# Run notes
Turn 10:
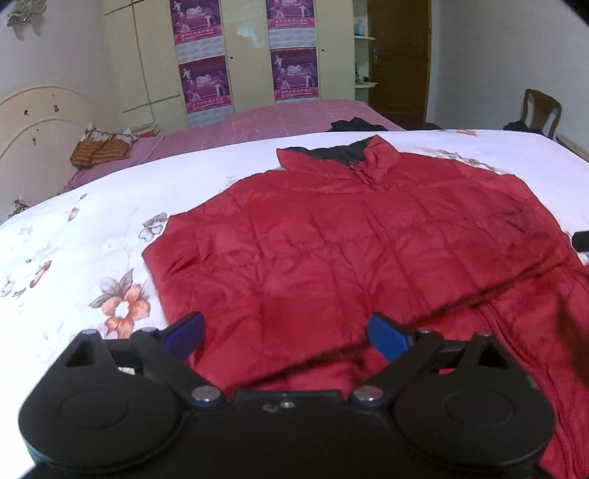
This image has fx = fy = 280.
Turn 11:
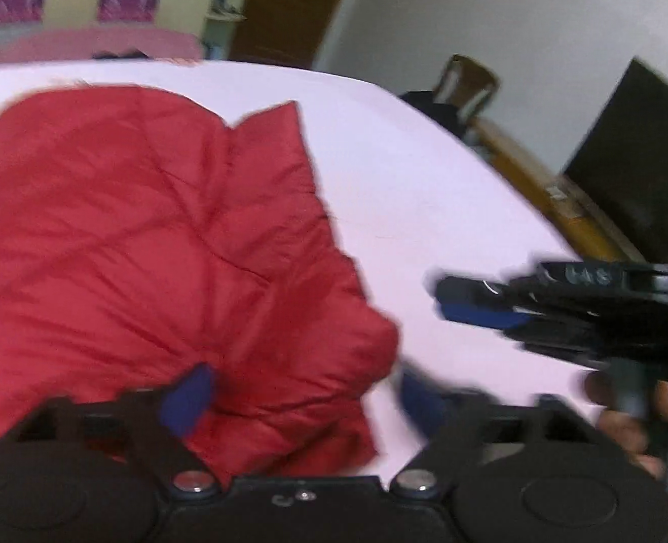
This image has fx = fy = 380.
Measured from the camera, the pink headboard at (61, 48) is 1074 millimetres away.
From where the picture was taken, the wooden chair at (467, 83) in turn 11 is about 1963 millimetres away.
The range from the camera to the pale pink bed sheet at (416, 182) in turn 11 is 528 millimetres.
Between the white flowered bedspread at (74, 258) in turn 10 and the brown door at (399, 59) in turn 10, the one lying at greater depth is the brown door.
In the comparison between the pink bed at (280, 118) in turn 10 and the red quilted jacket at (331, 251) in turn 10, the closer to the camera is the red quilted jacket.
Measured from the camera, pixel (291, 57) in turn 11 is 2882 millimetres away.
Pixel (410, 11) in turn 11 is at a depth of 2210 millimetres.
